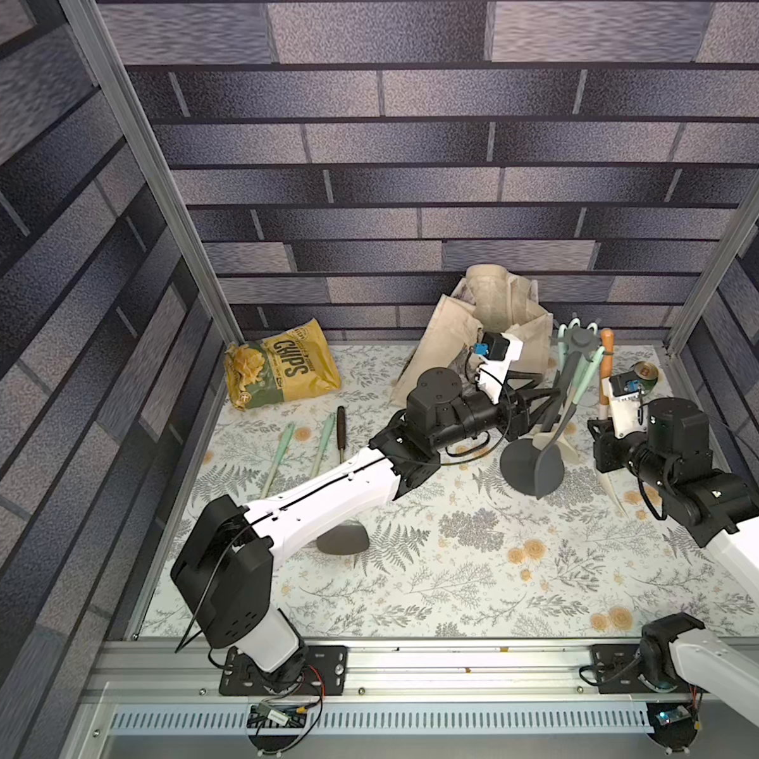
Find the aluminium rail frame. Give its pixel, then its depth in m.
(467, 695), 0.751 m
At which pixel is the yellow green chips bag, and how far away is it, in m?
(299, 361), 1.097 m
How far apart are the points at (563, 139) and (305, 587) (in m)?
0.98
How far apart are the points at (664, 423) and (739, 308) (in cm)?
64.3
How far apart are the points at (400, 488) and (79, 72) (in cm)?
81.7
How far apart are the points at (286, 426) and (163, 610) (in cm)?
41.6
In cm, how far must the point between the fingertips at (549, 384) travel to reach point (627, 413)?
11.7
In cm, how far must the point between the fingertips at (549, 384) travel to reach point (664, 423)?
17.1
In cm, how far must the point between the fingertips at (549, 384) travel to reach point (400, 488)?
27.4
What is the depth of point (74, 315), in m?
0.70
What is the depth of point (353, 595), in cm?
83.5
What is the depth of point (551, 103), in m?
0.83
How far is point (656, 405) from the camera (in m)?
0.59
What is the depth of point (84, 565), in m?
0.73
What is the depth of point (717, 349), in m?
1.09
